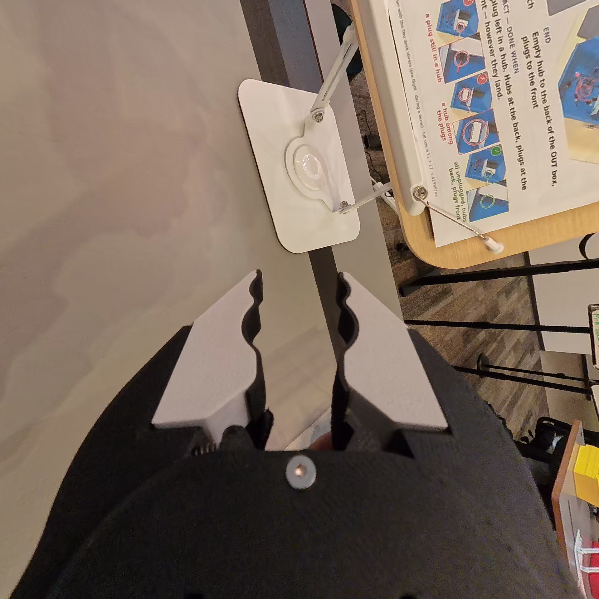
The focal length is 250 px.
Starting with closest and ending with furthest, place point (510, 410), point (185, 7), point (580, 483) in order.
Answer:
point (185, 7) → point (580, 483) → point (510, 410)

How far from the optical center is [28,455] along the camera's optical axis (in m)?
0.198

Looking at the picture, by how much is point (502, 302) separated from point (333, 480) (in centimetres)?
378.5

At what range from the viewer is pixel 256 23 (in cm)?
33.3

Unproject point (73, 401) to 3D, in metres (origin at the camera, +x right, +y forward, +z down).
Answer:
(-0.192, 0.214, 0.087)

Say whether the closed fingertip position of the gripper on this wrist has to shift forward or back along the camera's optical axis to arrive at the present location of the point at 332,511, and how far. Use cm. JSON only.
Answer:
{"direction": "back", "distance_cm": 10.8}

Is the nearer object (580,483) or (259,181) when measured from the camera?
(259,181)

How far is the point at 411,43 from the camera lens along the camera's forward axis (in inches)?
7.94

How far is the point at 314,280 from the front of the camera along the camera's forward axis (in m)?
0.369

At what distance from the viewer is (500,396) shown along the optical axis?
2822 millimetres

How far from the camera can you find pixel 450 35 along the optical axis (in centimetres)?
19.9

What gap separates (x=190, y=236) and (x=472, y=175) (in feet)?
0.906

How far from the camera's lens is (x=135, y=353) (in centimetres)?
24.1

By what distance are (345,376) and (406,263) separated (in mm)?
1995

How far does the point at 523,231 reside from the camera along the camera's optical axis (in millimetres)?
223

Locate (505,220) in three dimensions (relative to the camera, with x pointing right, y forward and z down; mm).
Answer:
(180, 220, -69)

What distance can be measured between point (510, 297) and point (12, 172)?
4.120 m

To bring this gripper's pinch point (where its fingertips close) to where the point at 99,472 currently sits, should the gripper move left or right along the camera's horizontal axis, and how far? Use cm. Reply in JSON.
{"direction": "left", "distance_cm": 4.2}

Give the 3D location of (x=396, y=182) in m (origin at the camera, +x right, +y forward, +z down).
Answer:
(0.090, 0.233, -0.109)

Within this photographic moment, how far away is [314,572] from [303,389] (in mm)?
321

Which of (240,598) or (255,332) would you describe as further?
(255,332)

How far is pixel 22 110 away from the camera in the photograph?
205 millimetres

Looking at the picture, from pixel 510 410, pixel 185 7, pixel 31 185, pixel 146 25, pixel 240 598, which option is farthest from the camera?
pixel 510 410

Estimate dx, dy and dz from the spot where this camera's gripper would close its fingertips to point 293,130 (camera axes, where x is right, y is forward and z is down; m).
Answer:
(-0.009, 0.203, -0.224)

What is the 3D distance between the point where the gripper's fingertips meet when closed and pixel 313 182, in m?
0.261

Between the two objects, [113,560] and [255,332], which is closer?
[113,560]

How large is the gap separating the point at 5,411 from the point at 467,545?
0.297 meters
